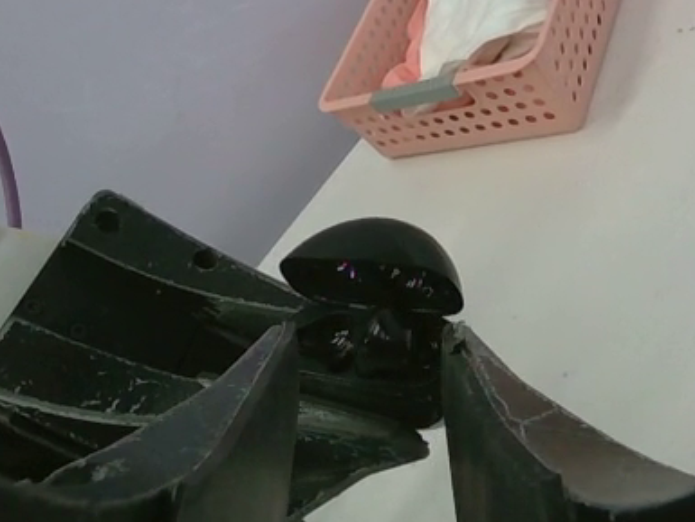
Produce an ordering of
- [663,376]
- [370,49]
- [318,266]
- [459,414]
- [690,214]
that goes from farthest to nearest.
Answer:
1. [370,49]
2. [690,214]
3. [663,376]
4. [318,266]
5. [459,414]

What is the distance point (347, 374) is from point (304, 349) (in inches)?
0.50

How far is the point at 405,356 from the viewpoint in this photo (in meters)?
0.158

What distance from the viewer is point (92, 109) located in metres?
0.608

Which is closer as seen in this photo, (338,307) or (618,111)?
(338,307)

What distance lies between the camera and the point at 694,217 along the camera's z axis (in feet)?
1.288

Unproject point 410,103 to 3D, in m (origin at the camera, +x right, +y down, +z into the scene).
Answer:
(0.046, -0.114, 0.511)

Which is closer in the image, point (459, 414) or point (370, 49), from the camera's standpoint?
point (459, 414)

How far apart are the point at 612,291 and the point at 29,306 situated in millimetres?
314

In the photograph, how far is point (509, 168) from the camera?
1.703ft

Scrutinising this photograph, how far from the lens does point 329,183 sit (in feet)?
2.204

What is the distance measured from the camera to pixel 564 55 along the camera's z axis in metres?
0.466

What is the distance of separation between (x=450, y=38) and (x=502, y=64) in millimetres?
114

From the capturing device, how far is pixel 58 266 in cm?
21.3

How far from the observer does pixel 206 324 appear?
0.736 ft

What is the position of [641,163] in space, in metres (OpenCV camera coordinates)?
(0.187, -0.062, 0.439)

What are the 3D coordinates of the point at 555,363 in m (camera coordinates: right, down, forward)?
(0.120, 0.059, 0.402)

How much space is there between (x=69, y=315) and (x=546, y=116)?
37.4 centimetres

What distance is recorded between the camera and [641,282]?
15.47 inches

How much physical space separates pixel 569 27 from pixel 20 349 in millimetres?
408

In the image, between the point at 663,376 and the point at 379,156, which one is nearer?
the point at 663,376

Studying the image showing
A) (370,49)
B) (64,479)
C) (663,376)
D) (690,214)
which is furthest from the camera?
(370,49)

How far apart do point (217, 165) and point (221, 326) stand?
479 millimetres
